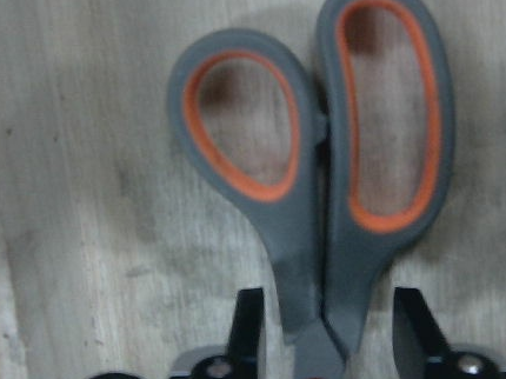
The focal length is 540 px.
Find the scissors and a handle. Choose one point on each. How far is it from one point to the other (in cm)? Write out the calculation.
Scissors: pixel (326, 272), depth ≈ 15.1 cm
Handle: pixel (365, 239), depth ≈ 14.8 cm
Difference across the image ≈ 1.4 cm
Depth difference = 15.1 − 14.8 = 0.3 cm
Total distance = √(difference across the image² + depth difference²) = √(1.4² + 0.3²) = 1.4 cm
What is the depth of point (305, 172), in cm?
14.5
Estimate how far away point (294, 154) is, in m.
0.146
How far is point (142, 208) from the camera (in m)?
0.168
